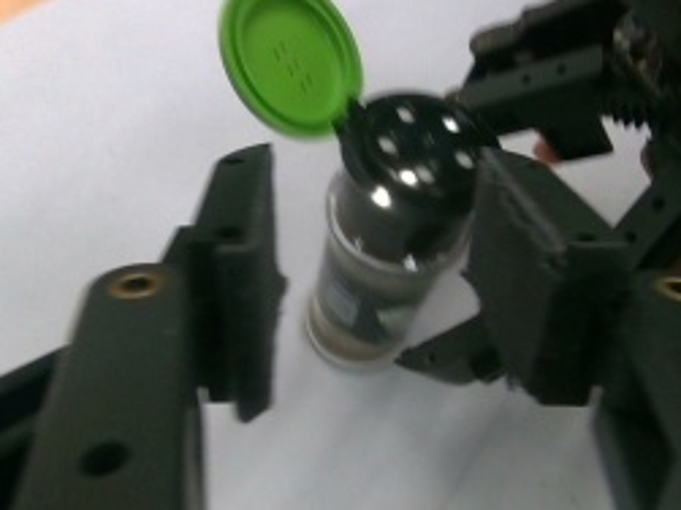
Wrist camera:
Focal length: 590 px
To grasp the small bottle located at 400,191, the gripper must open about 3.6 centimeters.
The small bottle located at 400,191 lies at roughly 13.5 centimeters from the camera.
